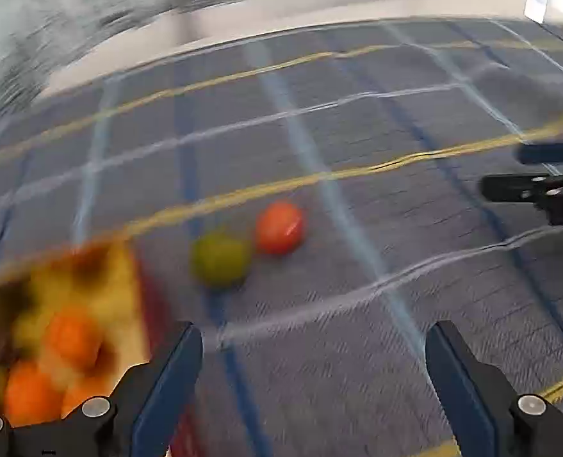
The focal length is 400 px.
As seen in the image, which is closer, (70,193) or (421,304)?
(421,304)

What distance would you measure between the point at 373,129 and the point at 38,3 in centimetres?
59.6

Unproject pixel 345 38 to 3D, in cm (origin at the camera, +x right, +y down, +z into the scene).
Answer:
(8.6, -26.7, 50.4)

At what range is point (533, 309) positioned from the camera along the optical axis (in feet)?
0.703

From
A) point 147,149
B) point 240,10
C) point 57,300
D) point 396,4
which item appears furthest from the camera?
point 240,10

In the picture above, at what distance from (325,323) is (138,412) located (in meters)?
0.170

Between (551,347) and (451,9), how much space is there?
629 mm

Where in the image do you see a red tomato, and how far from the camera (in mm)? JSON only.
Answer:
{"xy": [280, 226], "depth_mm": 255}

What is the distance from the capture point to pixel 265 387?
211 millimetres

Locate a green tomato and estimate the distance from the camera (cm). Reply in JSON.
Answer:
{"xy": [220, 258], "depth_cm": 23.9}

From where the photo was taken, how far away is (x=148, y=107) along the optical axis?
437 mm

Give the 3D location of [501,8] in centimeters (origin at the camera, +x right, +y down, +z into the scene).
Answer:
(42.7, -44.2, 60.5)

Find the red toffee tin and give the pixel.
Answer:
(155,315)

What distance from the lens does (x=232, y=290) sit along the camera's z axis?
0.842ft

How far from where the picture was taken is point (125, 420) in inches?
2.79

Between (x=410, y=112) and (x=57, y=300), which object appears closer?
(x=57, y=300)

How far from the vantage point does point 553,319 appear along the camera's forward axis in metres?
0.207

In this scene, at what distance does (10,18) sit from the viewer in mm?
481

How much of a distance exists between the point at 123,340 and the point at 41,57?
59.2 centimetres

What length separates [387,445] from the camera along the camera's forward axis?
7.06 inches
